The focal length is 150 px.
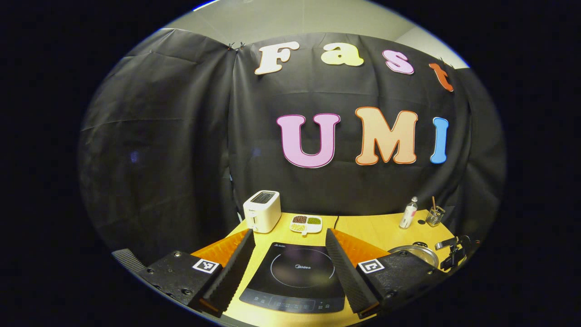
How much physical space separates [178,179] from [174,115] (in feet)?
1.07

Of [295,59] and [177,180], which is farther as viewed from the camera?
[295,59]

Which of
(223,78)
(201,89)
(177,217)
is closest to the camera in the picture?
(177,217)

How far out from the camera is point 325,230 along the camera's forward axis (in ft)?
1.94

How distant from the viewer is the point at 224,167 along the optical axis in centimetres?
81.7

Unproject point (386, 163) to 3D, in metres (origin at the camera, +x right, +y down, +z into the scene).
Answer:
(0.451, -0.014, 0.580)

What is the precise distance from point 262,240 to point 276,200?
23.2 centimetres

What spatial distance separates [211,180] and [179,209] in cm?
27.1

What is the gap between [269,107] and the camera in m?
0.70

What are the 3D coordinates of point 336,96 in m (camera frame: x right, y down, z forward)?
(0.210, -0.365, 0.581)

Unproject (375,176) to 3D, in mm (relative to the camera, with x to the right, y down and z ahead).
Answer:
(405, 58, 615)

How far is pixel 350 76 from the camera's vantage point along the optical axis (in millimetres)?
536

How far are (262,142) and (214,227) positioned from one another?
64.8cm

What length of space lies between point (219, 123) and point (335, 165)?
68.9 centimetres

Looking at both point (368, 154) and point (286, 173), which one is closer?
point (368, 154)

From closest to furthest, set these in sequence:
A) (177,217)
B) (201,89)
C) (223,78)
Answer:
(177,217), (201,89), (223,78)

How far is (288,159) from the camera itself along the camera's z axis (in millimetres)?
723

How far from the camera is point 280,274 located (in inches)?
12.11

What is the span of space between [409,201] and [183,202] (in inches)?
46.43

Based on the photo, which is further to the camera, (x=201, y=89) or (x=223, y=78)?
(x=223, y=78)

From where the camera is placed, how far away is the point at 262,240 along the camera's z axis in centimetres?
53.5

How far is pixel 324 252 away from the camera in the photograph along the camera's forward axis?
40.4 centimetres

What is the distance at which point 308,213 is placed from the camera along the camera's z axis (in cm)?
75.4
